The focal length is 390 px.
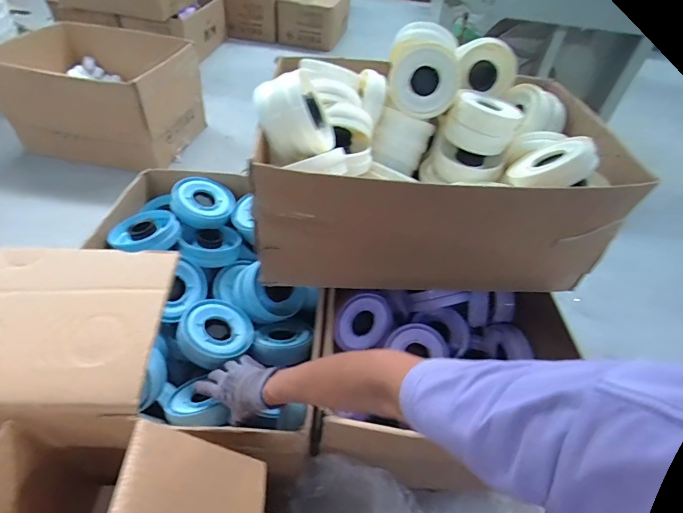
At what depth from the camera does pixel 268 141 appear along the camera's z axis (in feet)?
2.00

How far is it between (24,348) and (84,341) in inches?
2.14

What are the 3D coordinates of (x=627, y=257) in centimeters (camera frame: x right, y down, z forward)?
(111.4, 0.4, 152.8)

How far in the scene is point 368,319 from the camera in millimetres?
817

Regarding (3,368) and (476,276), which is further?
(476,276)

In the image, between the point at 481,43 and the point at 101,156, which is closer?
the point at 481,43

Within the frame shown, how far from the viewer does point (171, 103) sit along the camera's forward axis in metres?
1.41

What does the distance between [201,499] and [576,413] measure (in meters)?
0.35

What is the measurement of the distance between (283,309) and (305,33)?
2.15 m

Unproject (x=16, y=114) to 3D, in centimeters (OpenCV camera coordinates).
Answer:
(-113.1, -49.3, 134.1)

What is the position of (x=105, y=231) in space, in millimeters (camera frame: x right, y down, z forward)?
(-473, -50, 773)

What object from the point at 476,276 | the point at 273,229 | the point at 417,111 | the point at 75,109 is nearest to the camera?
the point at 273,229

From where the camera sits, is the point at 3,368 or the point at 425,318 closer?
the point at 3,368

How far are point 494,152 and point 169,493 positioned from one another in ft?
2.46

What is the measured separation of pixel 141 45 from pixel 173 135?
40.2 cm

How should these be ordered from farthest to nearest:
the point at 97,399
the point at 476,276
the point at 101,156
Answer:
the point at 101,156 > the point at 476,276 > the point at 97,399

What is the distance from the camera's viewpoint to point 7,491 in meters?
0.35

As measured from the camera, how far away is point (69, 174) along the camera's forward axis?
4.347 ft

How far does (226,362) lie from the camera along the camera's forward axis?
667 millimetres

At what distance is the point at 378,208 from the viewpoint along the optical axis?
580 millimetres

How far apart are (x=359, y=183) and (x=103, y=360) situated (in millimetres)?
363

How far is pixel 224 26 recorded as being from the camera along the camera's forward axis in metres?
2.35

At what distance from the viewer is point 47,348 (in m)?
0.38
